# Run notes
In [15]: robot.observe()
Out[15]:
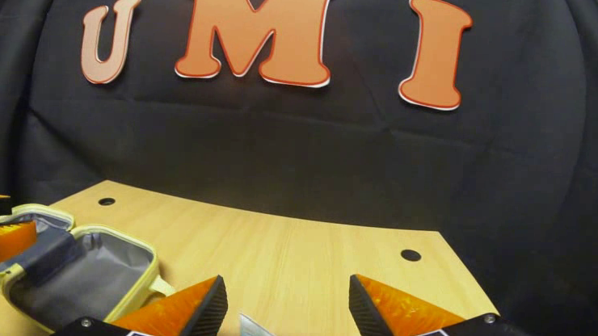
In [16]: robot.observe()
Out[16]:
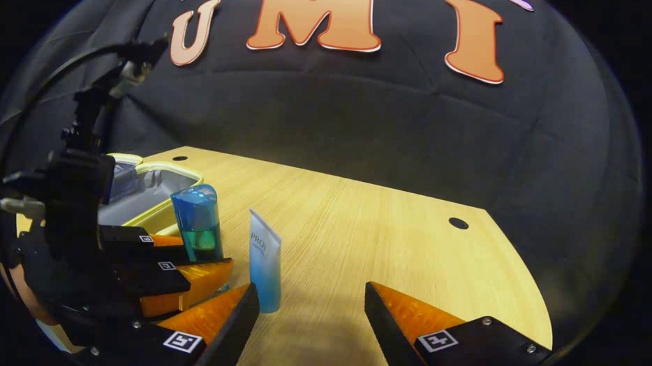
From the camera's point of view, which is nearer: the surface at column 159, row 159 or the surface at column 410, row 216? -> surface at column 410, row 216
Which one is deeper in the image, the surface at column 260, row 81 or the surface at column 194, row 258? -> surface at column 260, row 81
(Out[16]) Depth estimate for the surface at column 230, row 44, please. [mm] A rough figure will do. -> 495
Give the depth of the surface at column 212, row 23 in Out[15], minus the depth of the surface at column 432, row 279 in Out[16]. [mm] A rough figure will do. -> 202
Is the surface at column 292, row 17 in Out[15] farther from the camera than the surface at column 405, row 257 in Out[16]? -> yes
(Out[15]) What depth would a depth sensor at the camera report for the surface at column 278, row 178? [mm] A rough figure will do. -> 614
